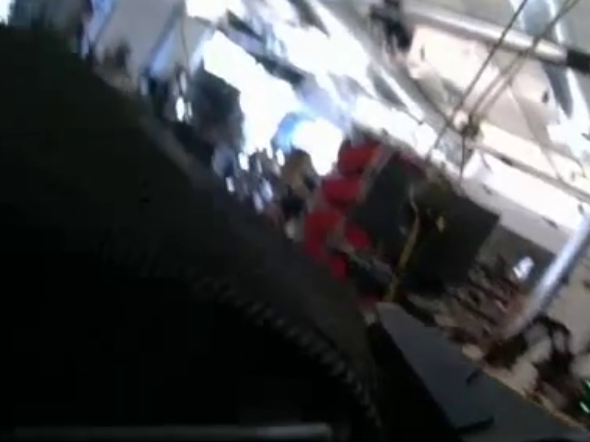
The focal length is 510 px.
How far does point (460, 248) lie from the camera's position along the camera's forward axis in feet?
7.294

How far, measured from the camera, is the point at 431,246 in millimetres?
2206

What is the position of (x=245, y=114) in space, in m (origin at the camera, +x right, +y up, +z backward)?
(-0.396, 0.859, -4.138)

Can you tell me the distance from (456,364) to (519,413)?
0.56 inches

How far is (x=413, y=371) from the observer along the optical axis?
0.072m

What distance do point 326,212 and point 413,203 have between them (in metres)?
1.544

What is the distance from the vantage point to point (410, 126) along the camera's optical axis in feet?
13.612

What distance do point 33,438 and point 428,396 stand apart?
0.047 metres

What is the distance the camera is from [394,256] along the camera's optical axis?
237.9cm

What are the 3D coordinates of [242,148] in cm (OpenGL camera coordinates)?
(-42.3, 58.5, -415.9)

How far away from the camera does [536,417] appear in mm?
59

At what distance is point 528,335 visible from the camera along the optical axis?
2659 millimetres

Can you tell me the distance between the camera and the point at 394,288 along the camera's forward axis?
7.358ft

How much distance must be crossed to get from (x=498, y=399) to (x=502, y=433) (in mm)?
11

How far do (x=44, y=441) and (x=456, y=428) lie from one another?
43mm

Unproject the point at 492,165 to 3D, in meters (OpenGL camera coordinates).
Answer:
(1.643, 0.457, -4.132)

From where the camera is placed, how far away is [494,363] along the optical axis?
2.588 meters

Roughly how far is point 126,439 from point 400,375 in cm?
5.1
